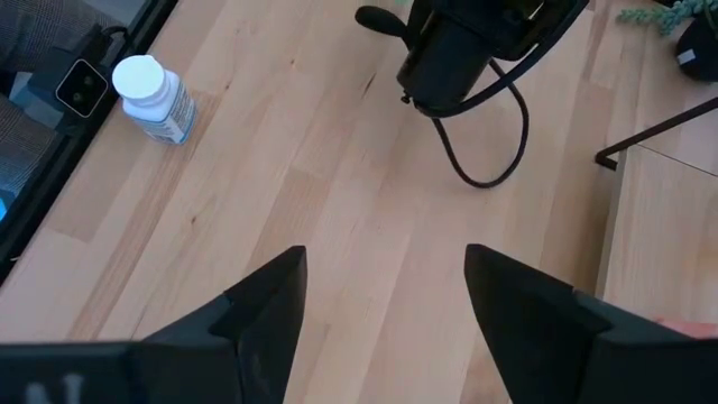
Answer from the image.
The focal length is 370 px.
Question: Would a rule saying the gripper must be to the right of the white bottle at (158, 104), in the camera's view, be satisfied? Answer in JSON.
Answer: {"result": "yes"}

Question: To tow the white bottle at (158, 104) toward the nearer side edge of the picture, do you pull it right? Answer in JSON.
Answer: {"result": "no"}

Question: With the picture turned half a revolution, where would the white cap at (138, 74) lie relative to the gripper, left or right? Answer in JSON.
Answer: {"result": "right"}

